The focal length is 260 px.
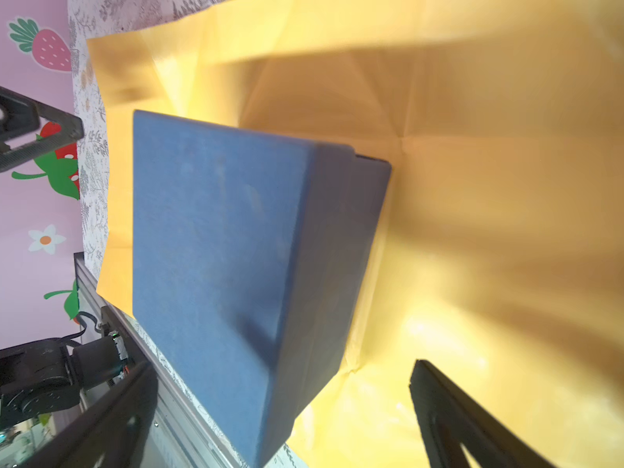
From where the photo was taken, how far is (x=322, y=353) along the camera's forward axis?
0.137 meters

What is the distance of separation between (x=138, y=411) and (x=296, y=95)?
166mm

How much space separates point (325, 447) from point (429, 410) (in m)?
0.133

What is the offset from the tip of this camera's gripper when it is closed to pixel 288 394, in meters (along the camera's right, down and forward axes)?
(-0.001, 0.016, 0.019)

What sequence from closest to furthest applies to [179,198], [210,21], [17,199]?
[179,198] < [210,21] < [17,199]

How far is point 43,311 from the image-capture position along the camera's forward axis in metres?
0.548

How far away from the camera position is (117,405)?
0.070m

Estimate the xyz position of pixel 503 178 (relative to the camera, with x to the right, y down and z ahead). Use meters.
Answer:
(0.077, -0.021, 0.115)

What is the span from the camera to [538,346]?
11.6 cm

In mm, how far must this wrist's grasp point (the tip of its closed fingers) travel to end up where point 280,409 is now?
27

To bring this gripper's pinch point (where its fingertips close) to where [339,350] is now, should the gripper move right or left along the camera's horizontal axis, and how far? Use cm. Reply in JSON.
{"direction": "right", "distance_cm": 2.5}

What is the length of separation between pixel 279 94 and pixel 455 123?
107 millimetres

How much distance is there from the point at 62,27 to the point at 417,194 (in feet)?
2.357

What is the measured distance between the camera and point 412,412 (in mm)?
149

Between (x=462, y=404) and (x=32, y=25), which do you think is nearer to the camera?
(x=462, y=404)

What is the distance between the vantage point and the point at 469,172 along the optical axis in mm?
121

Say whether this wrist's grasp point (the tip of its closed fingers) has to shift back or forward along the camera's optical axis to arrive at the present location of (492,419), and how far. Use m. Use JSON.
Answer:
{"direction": "back", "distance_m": 0.022}

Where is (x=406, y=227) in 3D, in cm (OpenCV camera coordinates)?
(4.7, -0.3, 13.9)

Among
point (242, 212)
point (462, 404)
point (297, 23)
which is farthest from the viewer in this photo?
point (297, 23)

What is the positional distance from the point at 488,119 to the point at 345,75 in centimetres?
7.3

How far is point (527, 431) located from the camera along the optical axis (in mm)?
122

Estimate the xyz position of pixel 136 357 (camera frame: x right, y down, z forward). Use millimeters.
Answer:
(-270, 176, 377)

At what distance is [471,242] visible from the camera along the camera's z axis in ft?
0.406

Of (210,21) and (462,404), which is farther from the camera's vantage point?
(210,21)

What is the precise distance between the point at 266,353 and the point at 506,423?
0.110 metres

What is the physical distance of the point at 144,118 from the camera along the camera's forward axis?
0.134m

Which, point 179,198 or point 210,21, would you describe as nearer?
point 179,198
